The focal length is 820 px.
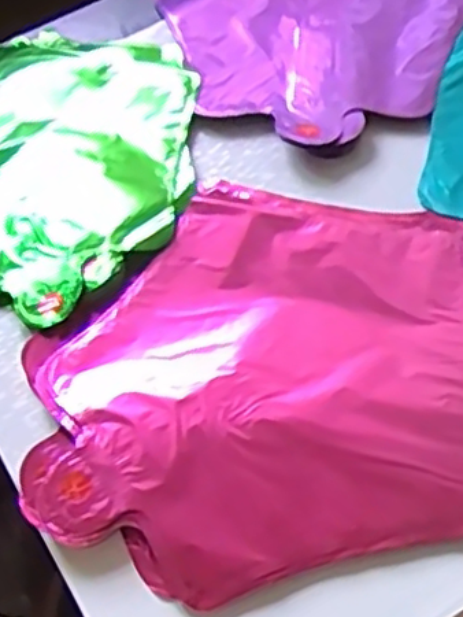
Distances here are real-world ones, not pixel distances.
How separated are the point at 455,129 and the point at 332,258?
0.453 feet

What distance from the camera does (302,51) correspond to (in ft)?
1.991

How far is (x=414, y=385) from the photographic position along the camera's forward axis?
1.436 feet

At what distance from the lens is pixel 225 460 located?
0.417 meters

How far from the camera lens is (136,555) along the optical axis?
400 mm

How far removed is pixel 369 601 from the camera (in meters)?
0.396

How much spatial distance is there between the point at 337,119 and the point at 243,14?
0.150m

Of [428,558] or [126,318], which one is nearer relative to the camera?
[428,558]

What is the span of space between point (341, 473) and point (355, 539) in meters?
0.034

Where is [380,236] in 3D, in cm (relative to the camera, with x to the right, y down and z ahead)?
(8.9, -4.3, 49.8)

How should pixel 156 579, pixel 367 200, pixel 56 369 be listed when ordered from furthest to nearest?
pixel 367 200, pixel 56 369, pixel 156 579

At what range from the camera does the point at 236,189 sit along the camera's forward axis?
1.759ft

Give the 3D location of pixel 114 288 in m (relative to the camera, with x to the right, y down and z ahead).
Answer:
(-0.070, -0.012, 0.489)

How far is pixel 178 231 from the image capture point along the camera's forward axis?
51.1 cm

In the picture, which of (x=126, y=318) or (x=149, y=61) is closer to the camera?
(x=126, y=318)

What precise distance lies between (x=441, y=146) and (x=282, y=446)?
0.241 m

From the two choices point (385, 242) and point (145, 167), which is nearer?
point (385, 242)

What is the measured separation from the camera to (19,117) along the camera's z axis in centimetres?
58.4

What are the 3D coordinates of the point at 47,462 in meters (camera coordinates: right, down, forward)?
(-0.098, 0.082, 0.429)

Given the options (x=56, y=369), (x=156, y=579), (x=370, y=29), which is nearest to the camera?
(x=156, y=579)

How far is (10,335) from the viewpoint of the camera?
19.10 inches

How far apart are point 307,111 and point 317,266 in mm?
132

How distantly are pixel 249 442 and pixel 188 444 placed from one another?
0.032 metres
